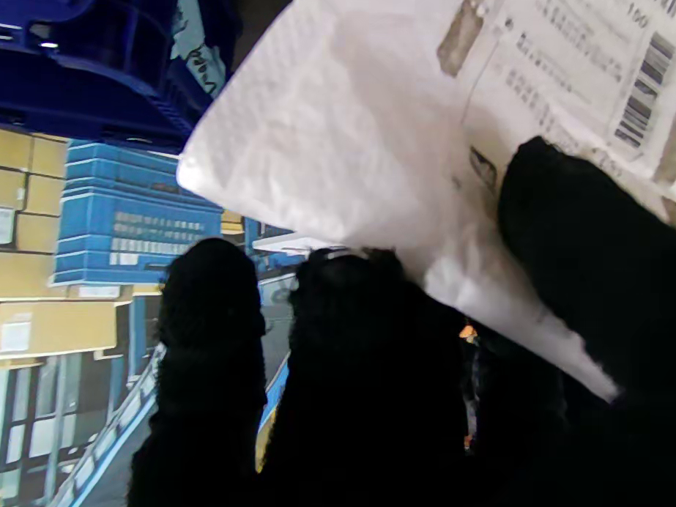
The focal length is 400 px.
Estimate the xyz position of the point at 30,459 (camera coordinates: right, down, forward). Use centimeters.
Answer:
(-30.5, 20.5, 42.8)

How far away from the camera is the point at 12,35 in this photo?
20.8cm

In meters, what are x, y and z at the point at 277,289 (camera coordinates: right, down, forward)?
(-0.096, 0.059, 0.670)

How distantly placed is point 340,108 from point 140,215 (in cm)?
49.8

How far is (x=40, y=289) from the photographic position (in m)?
0.445

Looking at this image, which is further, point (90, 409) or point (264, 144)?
point (90, 409)

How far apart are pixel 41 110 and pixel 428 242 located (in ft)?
1.402

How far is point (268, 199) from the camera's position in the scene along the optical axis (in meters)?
0.092

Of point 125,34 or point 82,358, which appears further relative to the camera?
point 82,358

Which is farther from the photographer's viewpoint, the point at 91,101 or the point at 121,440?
the point at 121,440

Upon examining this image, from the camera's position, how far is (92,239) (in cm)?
48.4

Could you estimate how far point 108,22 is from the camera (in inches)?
8.88

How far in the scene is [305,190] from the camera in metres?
0.091

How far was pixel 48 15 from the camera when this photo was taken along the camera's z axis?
8.15 inches

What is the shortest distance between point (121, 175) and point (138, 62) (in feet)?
1.022

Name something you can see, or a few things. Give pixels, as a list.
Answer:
- bag (376, 135)

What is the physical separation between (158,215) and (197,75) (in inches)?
9.87

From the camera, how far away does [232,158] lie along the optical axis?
92 millimetres
